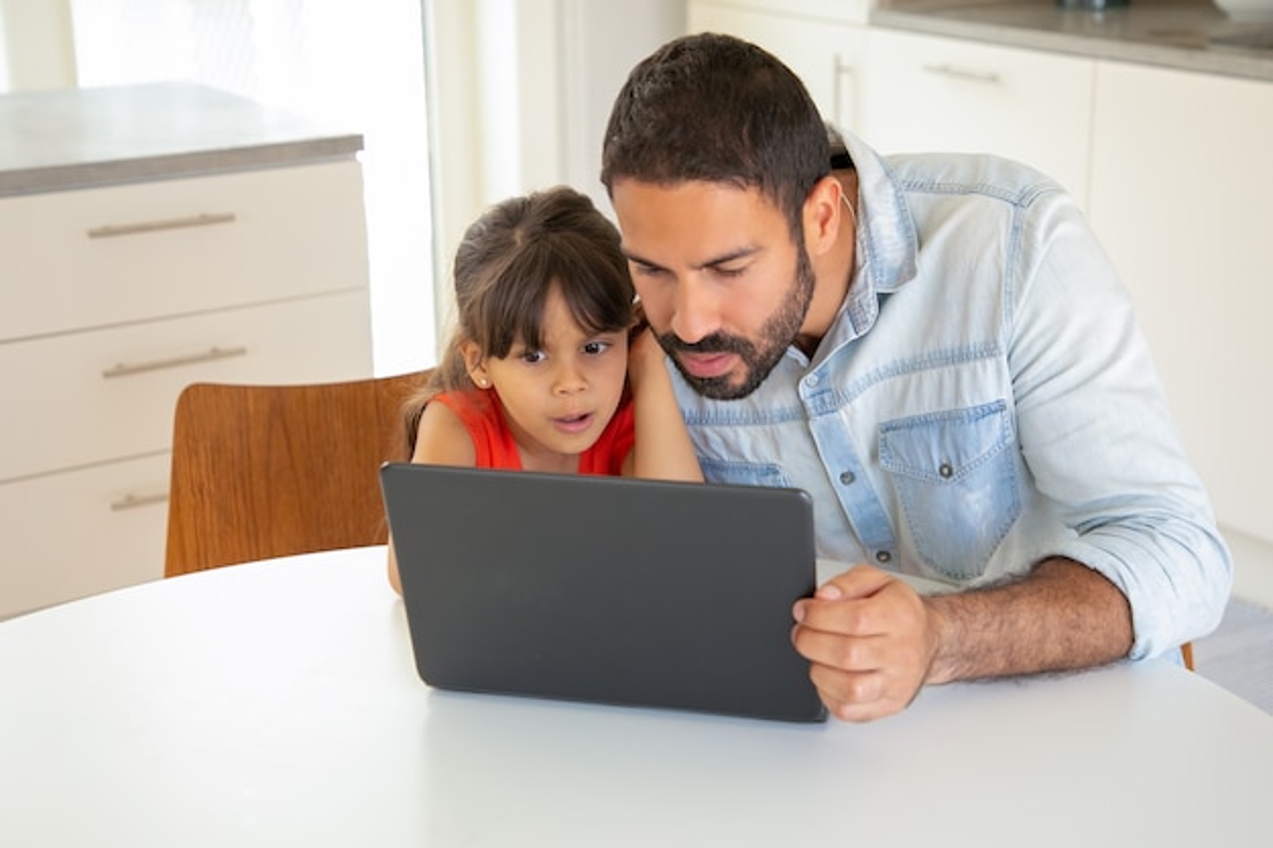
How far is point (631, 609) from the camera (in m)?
1.894
